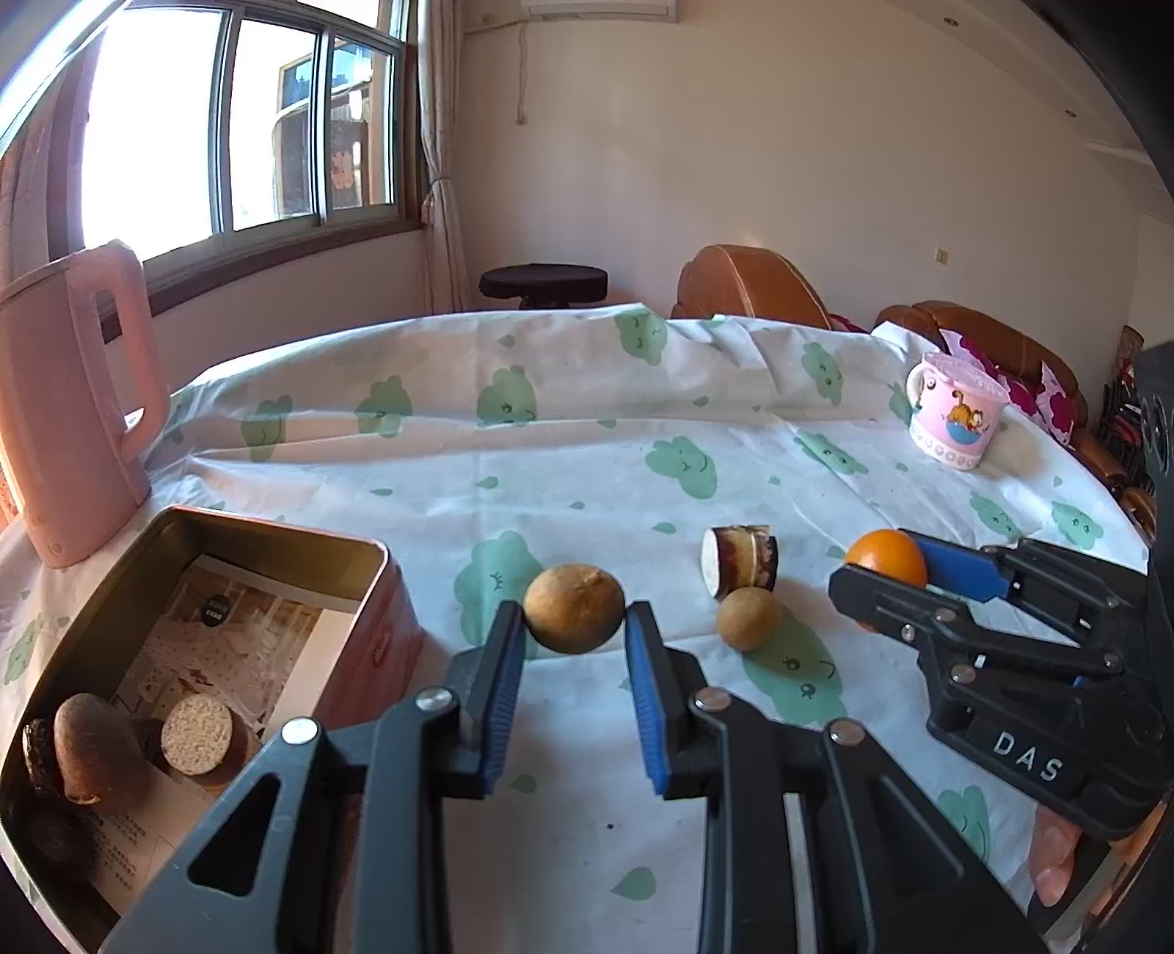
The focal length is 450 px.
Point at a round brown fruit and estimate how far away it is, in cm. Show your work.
Position in the image: (574, 607)
Opposite edges: (523, 609), (624, 609)
Size in pixels = 624 - 523 = 101 px
Actual size ~ 2.6 cm
Depth = focal length * actual size / size in pixels = 450 * 2.6 / 101 = 11.6 cm
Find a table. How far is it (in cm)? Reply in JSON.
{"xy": [588, 456], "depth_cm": 28.4}
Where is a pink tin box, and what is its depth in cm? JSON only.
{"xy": [382, 580], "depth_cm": 13.7}
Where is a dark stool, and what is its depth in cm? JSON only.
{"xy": [544, 283], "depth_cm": 175.6}
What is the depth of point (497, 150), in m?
1.799
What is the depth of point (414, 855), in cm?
4.1
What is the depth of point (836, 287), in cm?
197.5
